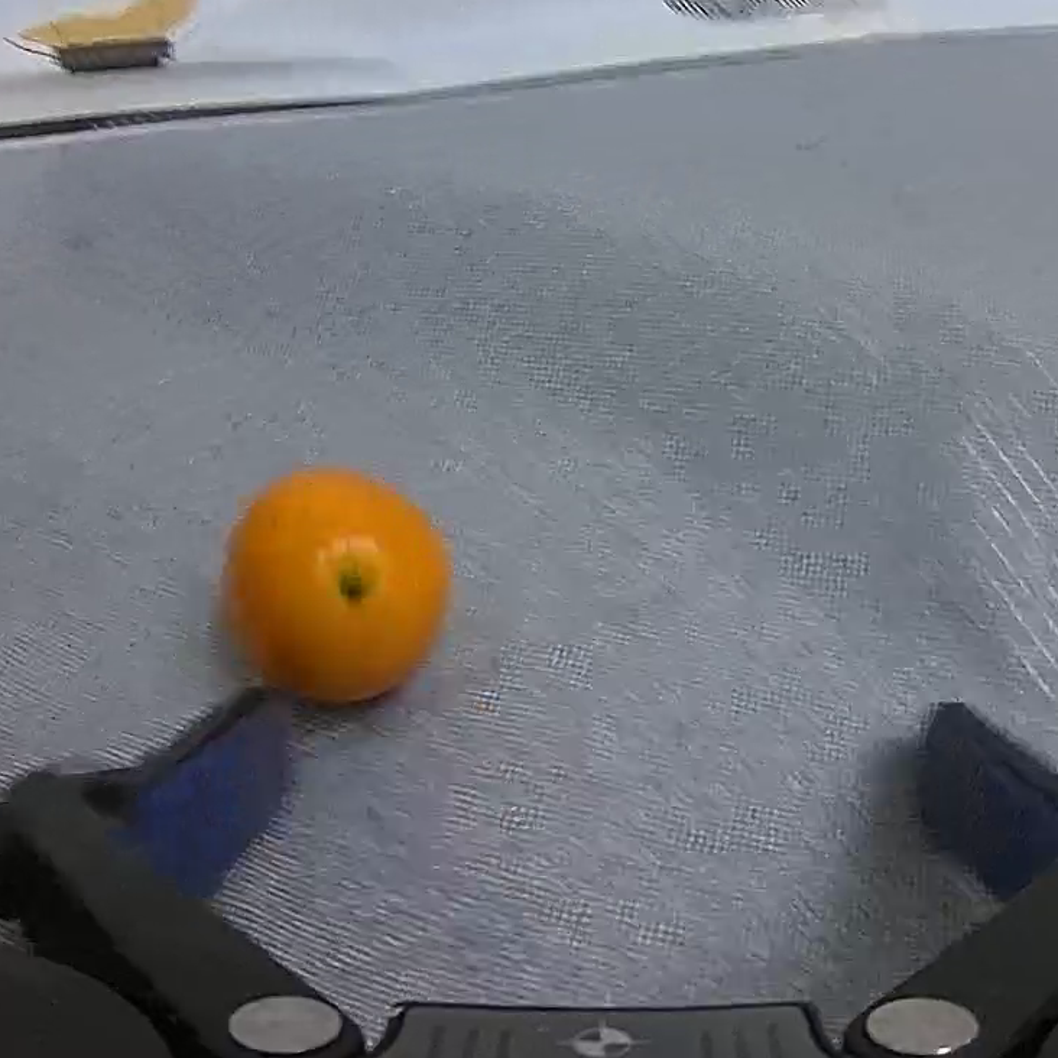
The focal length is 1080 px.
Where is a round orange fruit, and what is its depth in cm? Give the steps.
Position in the image: (338, 568)
Edges: (297, 695), (369, 477)
Size in pixels = √((369 - 297)² + (695 - 477)²) = 230 px
Actual size ≈ 3.2 cm
Distance from the camera = focal length · actual size / size in pixels = 1080 · 3.2 / 230 = 15.0 cm
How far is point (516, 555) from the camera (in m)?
0.17
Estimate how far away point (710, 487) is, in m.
0.18
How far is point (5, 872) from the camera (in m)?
0.07
